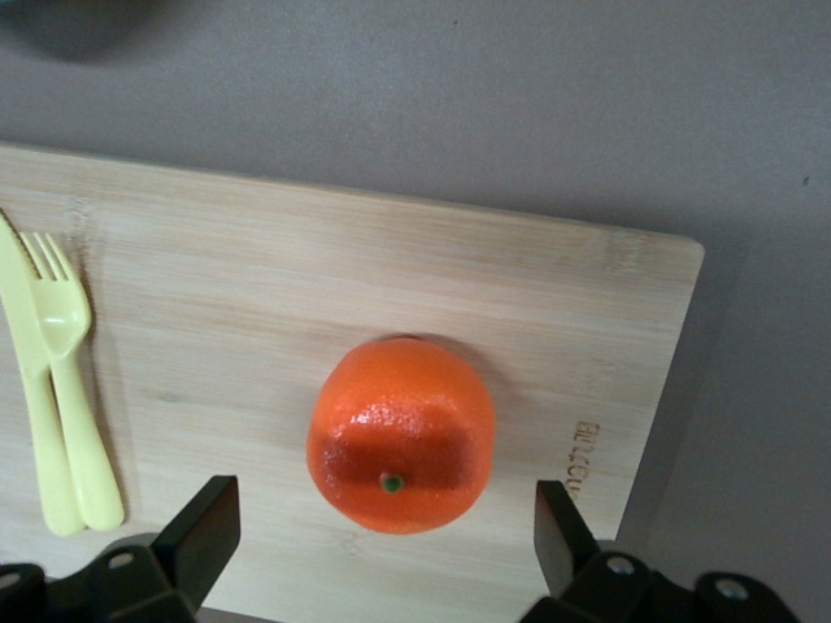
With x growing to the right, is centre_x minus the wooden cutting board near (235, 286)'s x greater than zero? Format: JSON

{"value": "yes"}

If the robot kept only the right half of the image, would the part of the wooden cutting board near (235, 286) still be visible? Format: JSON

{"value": "no"}

